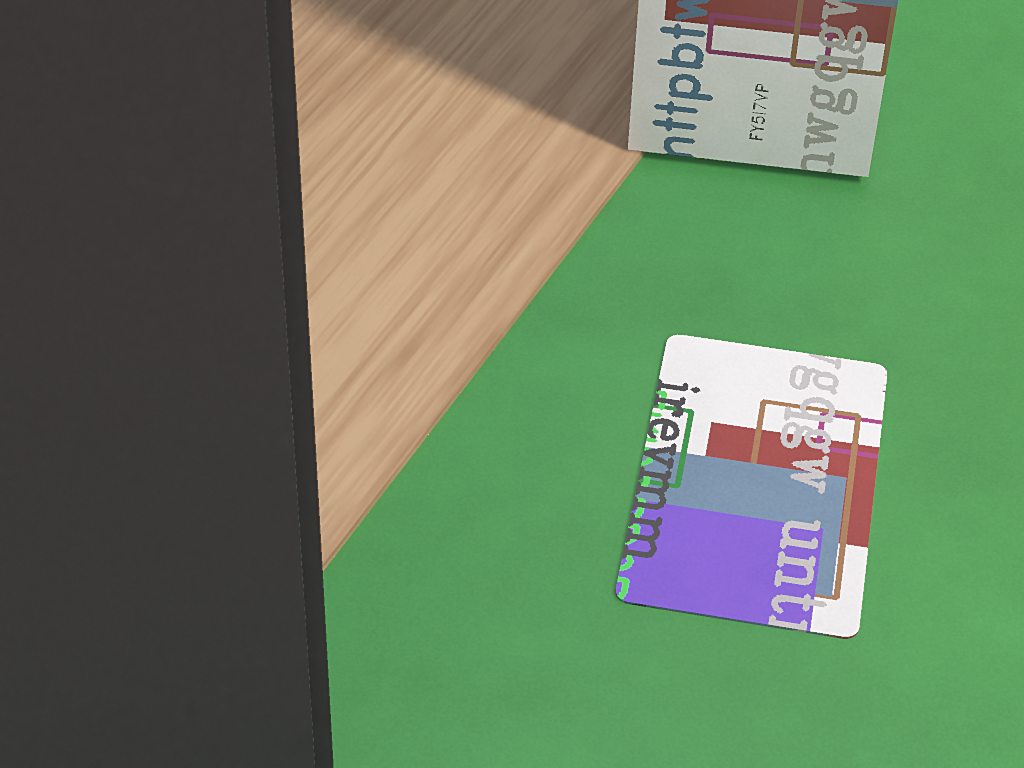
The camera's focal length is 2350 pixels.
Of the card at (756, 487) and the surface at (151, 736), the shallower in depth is the surface at (151, 736).
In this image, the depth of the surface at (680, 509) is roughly 21 inches.
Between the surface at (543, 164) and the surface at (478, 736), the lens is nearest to the surface at (478, 736).
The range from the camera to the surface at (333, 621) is 20 inches.
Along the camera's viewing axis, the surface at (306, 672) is 16 inches out.
